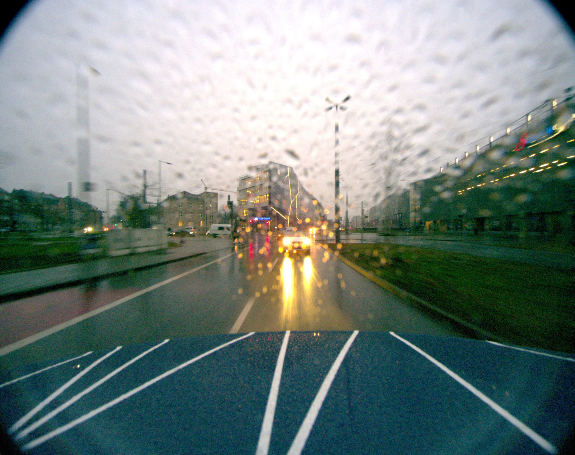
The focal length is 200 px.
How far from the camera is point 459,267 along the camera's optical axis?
8.18 m

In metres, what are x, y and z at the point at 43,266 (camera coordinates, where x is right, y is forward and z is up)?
(-10.58, 8.73, -1.56)

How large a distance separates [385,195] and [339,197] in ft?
30.5

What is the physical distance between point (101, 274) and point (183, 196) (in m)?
77.2

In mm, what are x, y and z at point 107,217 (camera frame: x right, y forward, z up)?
(-29089, 32330, 1901)

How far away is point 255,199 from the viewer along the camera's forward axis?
68957 mm

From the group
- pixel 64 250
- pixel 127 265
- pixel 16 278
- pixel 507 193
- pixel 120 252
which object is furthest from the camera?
pixel 507 193

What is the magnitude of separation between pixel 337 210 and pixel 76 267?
16.0 m

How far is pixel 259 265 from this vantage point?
30.1ft

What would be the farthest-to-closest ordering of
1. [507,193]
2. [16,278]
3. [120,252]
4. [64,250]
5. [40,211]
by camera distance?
[40,211] → [507,193] → [64,250] → [120,252] → [16,278]

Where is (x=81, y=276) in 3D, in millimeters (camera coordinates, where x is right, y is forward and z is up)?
(-7170, 7001, -1605)

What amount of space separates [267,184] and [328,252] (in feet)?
176

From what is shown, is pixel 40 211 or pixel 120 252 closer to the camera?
pixel 120 252

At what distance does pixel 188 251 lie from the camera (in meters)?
14.2

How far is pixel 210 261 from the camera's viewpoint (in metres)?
10.7

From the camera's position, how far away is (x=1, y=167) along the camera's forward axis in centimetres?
695

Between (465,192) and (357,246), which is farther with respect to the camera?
(465,192)

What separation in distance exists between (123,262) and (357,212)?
170 feet

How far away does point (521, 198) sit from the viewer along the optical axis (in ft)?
142

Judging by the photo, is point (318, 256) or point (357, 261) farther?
point (318, 256)

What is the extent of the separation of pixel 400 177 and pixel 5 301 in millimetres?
12151

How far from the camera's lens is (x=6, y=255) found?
11464 mm

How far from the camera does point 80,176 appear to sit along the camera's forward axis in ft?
29.5
